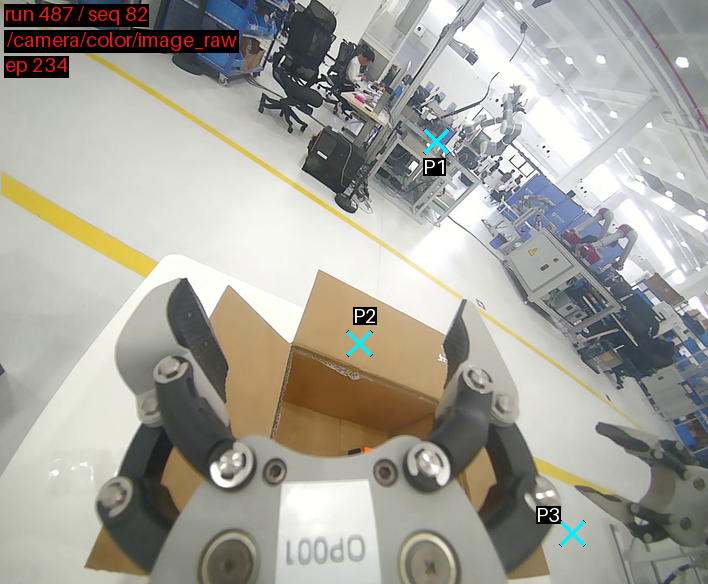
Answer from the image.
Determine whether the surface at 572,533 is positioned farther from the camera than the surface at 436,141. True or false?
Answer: false
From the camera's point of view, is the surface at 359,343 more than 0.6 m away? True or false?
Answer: false
